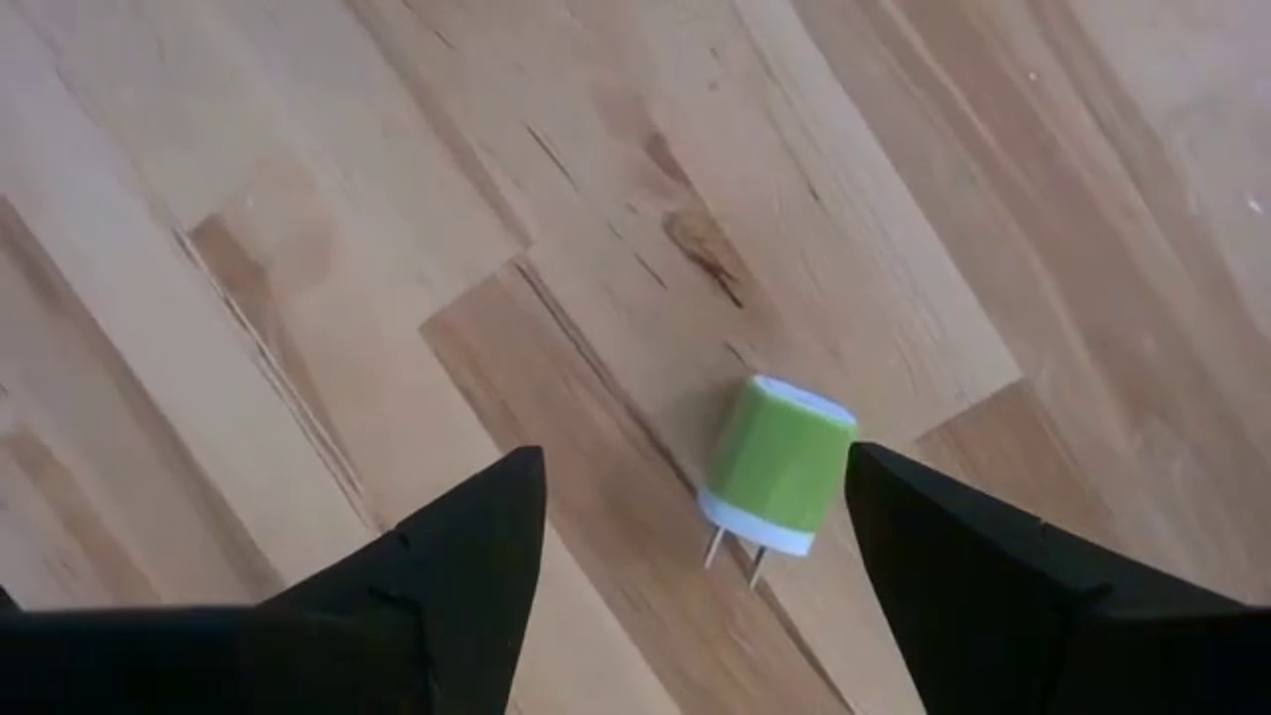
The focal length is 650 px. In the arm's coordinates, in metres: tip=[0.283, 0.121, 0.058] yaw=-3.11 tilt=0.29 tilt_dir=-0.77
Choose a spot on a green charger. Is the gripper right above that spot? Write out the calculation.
Green charger: pixel (775, 479)
Going straight down, the gripper lands at: (735, 409)
Gap right in the picture ≈ 0.011 m
Gap up in the picture ≈ -0.014 m
Picture right, in the arm's axes = (cos(yaw), sin(yaw)) = (cos(-3.11), sin(-3.11)) = (-1.000, -0.032)
Picture up, in the arm's axes = (-sin(yaw), cos(yaw)) = (0.032, -1.000)
Move = gap right * picture right + gap up * picture up = 0.011 * (-1.000, -0.032) + (-0.014) * (0.032, -1.000) = (-0.011, 0.014) m
Goal = tip + move = (0.283, 0.121) + (-0.011, 0.014) = (0.272, 0.135) m
Distance to move = sqrt((-0.011)^2 + 0.014^2) = 0.018 m
Lined up (within 0.02 m)? 0.018 < 0.02, so yes
